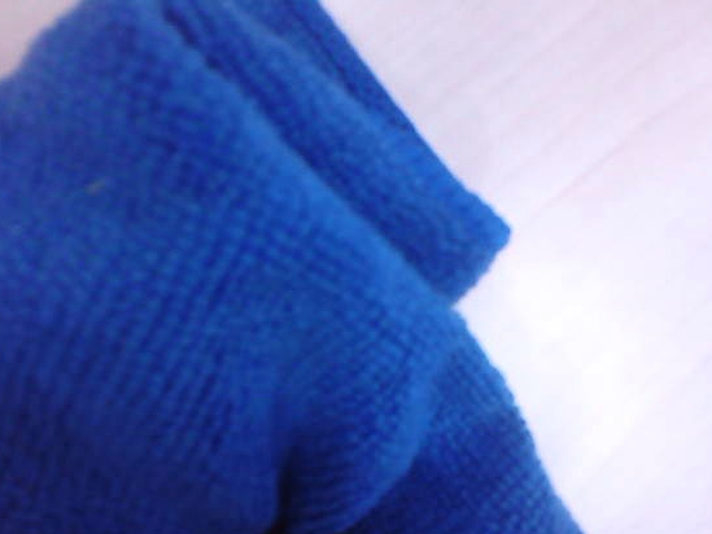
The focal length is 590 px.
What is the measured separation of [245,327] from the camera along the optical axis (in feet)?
0.261

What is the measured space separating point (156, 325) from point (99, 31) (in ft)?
0.128

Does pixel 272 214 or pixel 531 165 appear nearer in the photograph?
pixel 272 214

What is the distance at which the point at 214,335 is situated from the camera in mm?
78

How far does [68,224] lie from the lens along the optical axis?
7.6 centimetres

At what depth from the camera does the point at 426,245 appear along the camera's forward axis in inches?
3.88

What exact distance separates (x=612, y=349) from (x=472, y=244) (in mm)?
45

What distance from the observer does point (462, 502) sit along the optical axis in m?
0.089

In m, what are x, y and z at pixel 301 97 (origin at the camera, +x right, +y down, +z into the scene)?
(-0.008, -0.026, 0.090)

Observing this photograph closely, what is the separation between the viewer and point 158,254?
0.075 metres

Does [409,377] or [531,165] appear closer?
[409,377]

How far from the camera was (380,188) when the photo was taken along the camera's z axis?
0.309 ft

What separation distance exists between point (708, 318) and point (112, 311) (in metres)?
0.120

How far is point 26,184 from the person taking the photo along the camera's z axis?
0.077m

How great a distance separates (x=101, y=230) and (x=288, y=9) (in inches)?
1.89

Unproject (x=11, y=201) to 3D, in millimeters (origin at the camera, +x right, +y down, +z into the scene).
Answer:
(-44, -8, 76)

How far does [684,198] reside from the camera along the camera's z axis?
0.122 metres

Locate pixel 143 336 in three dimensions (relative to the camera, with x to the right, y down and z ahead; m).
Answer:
(-0.027, 0.009, 0.076)

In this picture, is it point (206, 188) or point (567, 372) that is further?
point (567, 372)

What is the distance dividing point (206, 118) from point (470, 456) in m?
0.062

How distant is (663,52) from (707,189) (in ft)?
0.098
